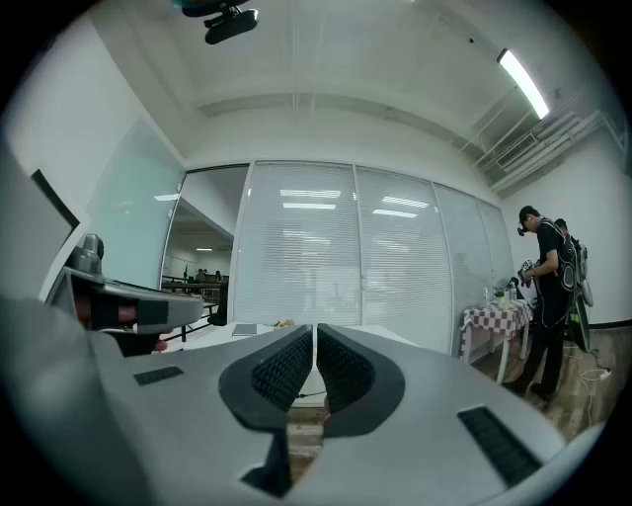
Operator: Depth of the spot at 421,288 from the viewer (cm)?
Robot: Roughly 126.9 cm
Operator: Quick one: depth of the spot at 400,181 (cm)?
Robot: Roughly 154.9 cm
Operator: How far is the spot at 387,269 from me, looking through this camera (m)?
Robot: Roughly 1.286 m
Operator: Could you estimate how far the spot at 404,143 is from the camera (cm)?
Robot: Roughly 172.0 cm
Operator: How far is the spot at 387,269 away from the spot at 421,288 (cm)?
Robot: Roughly 43.0 cm
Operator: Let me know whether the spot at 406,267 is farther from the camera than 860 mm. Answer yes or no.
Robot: Yes
